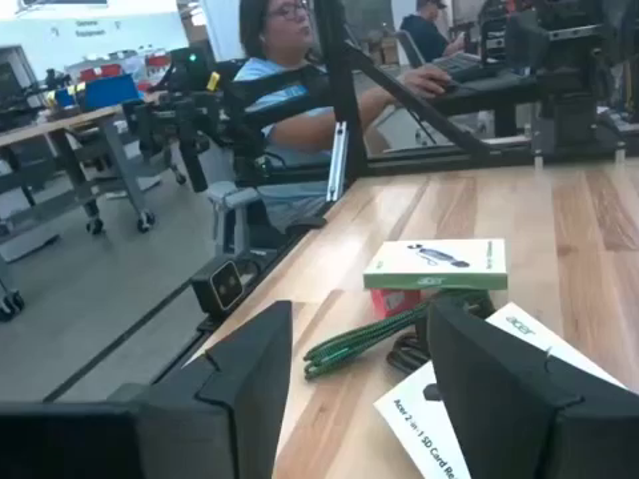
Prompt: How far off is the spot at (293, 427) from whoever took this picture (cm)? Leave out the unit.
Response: 31

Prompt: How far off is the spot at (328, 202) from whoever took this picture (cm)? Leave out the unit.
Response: 73

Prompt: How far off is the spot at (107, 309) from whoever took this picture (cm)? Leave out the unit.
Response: 217

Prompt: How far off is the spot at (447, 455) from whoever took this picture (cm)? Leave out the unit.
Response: 24

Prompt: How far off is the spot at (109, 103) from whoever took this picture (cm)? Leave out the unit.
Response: 313

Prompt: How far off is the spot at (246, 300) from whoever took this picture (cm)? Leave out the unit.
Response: 49

